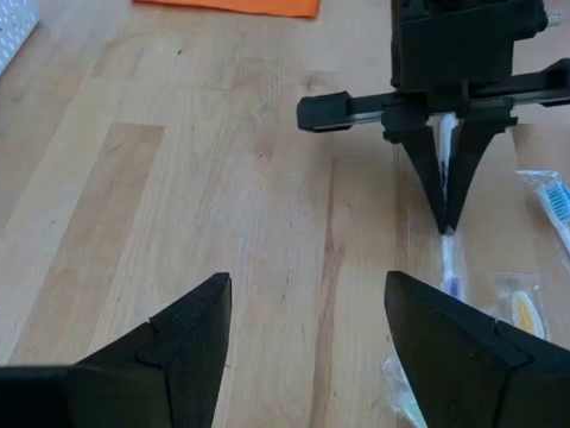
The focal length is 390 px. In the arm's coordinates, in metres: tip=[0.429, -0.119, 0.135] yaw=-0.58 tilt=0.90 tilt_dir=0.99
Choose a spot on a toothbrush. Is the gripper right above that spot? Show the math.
Toothbrush: pixel (561, 207)
Spot straight below the gripper: (286, 371)
Error right in the picture ≈ 0.188 m
Error up in the picture ≈ 0.100 m
Picture right, in the arm's axes = (cos(yaw), sin(yaw)) = (cos(-0.58), sin(-0.58)) = (0.836, -0.548)
Picture up, in the arm's axes = (-sin(yaw), cos(yaw)) = (0.548, 0.836)
Move = error right * picture right + error up * picture up = 0.188 * (0.836, -0.548) + 0.100 * (0.548, 0.836) = (0.212, -0.019) m
Goal = tip + move = (0.429, -0.119) + (0.212, -0.019) = (0.641, -0.138) m
Distance to move = sqrt(0.212^2 + (-0.019)^2) = 0.213 m
Lined up (within 0.02 m)? 0.213 >= 0.02, so no
